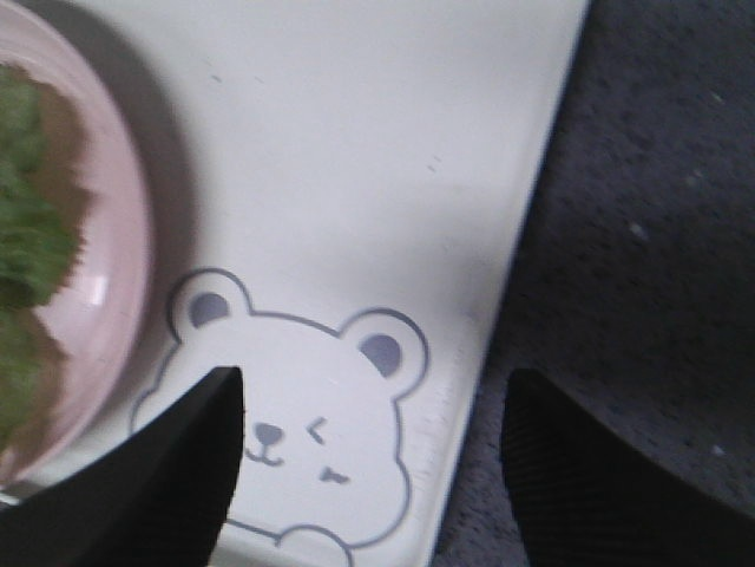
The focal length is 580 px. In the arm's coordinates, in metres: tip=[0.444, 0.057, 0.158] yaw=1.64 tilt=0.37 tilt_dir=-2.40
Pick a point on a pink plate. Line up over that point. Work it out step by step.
Pink plate: pixel (92, 318)
Going straight down, the gripper lands at: (432, 329)
Error right in the picture ≈ -0.138 m
Error up in the picture ≈ -0.003 m
Picture right, in the arm's axes = (cos(yaw), sin(yaw)) = (cos(1.64), sin(1.64)) = (-0.069, 0.998)
Picture up, in the arm's axes = (-sin(yaw), cos(yaw)) = (-0.998, -0.069)
Move = error right * picture right + error up * picture up = -0.138 * (-0.069, 0.998) + (-0.003) * (-0.998, -0.069) = (0.013, -0.138) m
Goal = tip + move = (0.444, 0.057) + (0.013, -0.138) = (0.457, -0.081) m
Distance to move = sqrt(0.013^2 + (-0.138)^2) = 0.139 m
Lined up already (within 0.02 m)? 0.139 >= 0.02, so no
